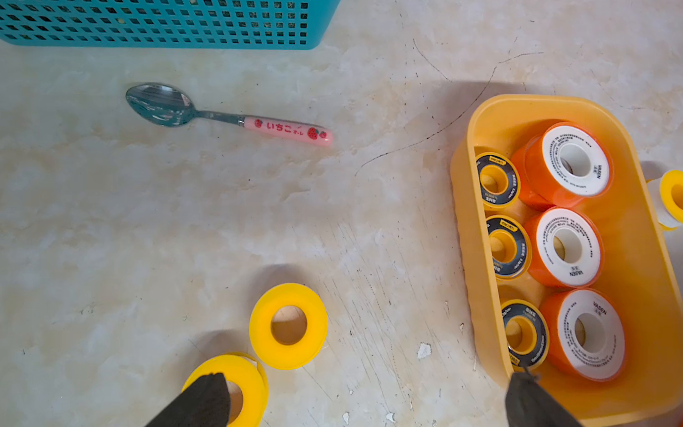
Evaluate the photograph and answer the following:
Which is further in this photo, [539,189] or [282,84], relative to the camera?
[282,84]

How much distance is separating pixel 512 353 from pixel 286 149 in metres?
0.253

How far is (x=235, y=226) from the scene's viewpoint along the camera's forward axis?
0.286 m

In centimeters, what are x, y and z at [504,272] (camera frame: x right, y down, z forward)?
(14.5, 4.9, 28.7)

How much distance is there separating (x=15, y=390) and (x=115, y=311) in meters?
0.072

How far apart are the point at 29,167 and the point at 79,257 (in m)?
0.084

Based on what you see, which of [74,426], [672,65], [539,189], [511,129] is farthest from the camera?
[672,65]

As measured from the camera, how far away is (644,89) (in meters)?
0.379

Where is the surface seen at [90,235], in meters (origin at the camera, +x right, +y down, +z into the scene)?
(-0.196, 0.015, 0.272)

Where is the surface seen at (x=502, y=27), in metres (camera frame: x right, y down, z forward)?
(0.192, -0.207, 0.380)

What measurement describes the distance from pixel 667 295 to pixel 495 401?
0.161 m

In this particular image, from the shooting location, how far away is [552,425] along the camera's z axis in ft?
0.236

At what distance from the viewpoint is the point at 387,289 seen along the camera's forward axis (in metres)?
0.288

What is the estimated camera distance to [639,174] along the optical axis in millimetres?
279

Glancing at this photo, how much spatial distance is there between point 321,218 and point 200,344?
0.131 meters

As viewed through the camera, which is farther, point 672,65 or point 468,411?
point 672,65

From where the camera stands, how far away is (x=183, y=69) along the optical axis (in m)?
0.318

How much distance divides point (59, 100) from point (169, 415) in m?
0.327

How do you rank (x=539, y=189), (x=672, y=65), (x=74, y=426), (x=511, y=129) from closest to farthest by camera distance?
1. (x=74, y=426)
2. (x=539, y=189)
3. (x=511, y=129)
4. (x=672, y=65)

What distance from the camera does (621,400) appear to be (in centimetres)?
24.2

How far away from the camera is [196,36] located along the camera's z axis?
0.980 feet

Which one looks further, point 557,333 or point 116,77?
point 116,77

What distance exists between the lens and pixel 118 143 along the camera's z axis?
0.293 meters
